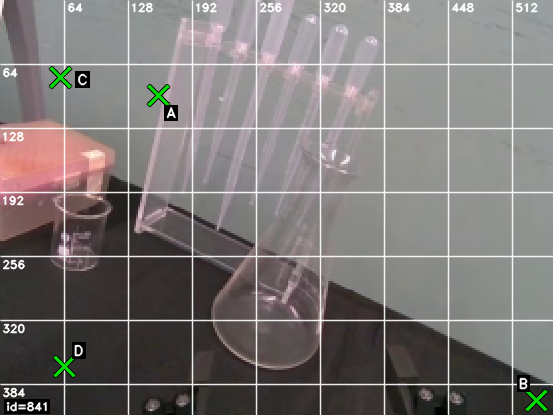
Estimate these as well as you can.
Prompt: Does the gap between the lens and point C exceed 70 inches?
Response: Nope.

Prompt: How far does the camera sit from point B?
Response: It's 14.2 inches away.

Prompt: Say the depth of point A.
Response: Maybe 28.0 inches.

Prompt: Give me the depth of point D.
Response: The depth is 9.8 inches.

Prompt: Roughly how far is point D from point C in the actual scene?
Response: Close to 26.3 inches.

